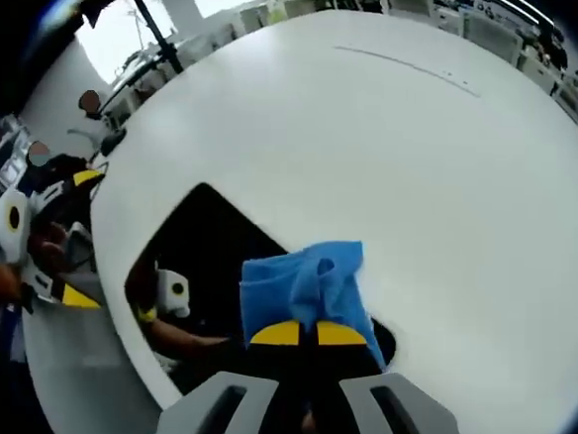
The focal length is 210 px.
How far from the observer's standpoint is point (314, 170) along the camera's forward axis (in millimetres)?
185

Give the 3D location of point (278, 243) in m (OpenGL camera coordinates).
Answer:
(-0.008, -0.020, -0.160)

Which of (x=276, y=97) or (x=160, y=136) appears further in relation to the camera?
(x=160, y=136)

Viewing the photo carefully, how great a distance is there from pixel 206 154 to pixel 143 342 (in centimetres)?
22.7

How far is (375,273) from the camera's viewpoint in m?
0.134

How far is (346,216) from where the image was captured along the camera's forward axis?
158 millimetres

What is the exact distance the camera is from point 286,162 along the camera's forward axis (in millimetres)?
197

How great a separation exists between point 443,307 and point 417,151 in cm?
14.6

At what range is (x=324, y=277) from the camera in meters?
0.111

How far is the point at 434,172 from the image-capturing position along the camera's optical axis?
0.157 meters

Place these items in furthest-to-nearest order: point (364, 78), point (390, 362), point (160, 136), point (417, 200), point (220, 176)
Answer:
1. point (160, 136)
2. point (364, 78)
3. point (220, 176)
4. point (417, 200)
5. point (390, 362)

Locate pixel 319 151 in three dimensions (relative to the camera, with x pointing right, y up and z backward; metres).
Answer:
(0.029, 0.064, -0.194)

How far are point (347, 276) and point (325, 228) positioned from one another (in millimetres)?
49

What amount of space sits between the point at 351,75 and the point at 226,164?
22.9 centimetres

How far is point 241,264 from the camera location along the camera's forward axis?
0.156m

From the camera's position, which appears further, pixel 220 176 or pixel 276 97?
pixel 276 97

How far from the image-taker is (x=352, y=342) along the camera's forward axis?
0.079 m

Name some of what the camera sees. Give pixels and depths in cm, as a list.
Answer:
- blue cleaning cloth (306, 287): 10.9 cm
